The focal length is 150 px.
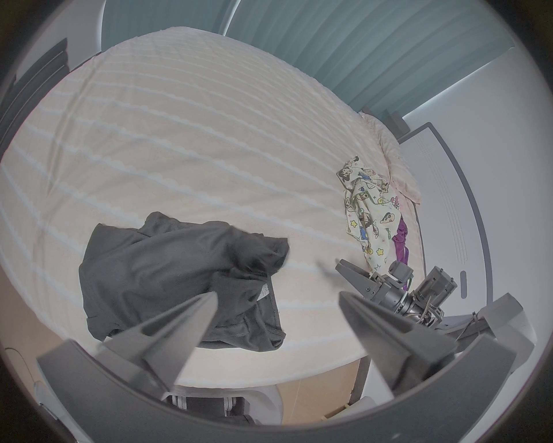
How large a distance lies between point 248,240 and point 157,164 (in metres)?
0.216

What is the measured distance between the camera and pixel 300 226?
32.0cm

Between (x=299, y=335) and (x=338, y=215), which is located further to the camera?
(x=338, y=215)

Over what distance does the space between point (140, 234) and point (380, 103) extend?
1.974m

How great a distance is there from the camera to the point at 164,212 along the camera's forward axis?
0.205 m

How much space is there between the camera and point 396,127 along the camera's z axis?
1.035 metres

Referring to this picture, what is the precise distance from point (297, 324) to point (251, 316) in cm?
9.8

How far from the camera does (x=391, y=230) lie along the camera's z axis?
0.401 metres

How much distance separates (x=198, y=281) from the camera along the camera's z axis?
7.38 inches

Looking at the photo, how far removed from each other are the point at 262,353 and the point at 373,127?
138.8cm

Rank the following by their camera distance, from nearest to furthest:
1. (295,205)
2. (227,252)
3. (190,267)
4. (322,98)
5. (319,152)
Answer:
(190,267) → (227,252) → (295,205) → (319,152) → (322,98)

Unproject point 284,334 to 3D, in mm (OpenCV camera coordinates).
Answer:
(16, 199, 227)

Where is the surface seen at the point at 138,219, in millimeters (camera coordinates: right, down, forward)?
(-213, -4, 181)

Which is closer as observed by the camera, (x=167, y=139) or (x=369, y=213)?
(x=167, y=139)

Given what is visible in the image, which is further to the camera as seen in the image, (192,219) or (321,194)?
(321,194)

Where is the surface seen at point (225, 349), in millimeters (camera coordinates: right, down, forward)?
(-77, 197, 179)

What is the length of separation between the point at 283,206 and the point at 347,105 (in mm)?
1141

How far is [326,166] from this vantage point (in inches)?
17.16

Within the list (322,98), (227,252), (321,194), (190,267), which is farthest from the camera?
(322,98)

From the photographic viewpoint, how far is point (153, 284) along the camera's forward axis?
157mm

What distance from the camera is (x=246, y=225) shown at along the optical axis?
0.866 feet

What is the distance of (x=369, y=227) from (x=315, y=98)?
26.82 inches

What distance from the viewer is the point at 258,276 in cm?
23.2
